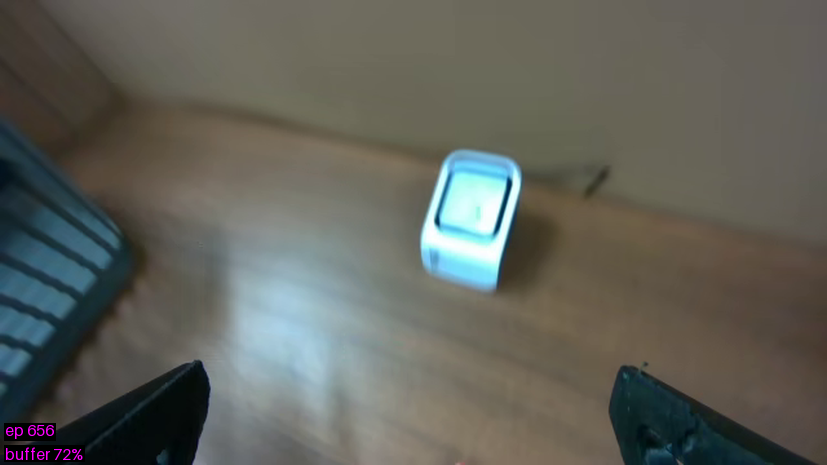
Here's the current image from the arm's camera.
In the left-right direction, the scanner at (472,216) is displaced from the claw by 6.5 cm right.
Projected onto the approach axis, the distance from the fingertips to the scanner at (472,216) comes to 34.8 cm.
